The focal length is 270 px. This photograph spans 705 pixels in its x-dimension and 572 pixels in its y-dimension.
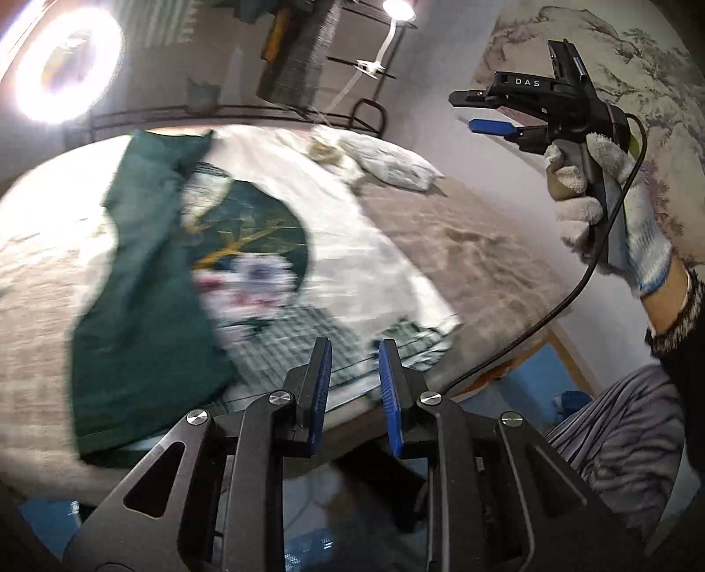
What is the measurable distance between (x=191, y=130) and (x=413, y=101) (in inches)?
55.78

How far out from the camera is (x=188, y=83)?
2.343ft

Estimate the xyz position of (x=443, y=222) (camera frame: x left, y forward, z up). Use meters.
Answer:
(-0.155, 0.441, 0.097)

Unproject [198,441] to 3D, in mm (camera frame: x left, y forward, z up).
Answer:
(42, 55, -44)

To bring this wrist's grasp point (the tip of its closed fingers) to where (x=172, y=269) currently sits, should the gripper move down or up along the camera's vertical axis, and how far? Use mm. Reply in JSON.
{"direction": "up", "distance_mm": 44}

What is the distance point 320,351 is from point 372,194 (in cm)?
36.0

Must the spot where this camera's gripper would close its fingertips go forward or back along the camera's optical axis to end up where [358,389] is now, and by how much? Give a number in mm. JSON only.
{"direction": "forward", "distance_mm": 55}

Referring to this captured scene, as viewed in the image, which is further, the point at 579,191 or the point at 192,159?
the point at 192,159

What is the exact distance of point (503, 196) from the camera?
104.5 cm

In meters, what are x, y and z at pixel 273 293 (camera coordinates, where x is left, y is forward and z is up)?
(0.068, 0.225, -0.012)

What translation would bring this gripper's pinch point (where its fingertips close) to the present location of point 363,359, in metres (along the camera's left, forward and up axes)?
(-0.008, 0.076, -0.028)

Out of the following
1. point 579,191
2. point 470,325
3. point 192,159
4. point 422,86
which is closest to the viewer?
point 579,191

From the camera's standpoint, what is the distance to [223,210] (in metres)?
0.282

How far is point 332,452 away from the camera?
0.166 metres

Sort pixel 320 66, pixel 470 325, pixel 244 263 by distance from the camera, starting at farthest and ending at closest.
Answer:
pixel 320 66
pixel 470 325
pixel 244 263

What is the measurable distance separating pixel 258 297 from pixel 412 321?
0.464 ft

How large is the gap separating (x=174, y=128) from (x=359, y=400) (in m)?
0.638

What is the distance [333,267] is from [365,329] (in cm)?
7.6

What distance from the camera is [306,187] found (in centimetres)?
37.5

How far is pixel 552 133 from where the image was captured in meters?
0.164

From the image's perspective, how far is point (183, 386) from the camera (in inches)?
5.69

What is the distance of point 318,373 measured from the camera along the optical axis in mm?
95

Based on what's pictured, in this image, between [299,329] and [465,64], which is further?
[465,64]

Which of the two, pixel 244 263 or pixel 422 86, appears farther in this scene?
pixel 422 86

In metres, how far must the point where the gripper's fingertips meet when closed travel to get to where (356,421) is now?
0.075

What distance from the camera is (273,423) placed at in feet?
0.224

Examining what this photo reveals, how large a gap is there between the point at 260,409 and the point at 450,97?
287 millimetres
